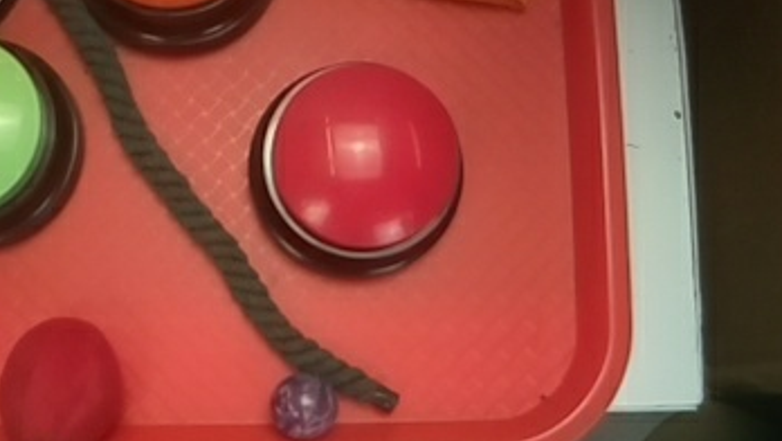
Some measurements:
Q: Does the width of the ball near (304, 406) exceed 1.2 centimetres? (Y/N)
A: Y
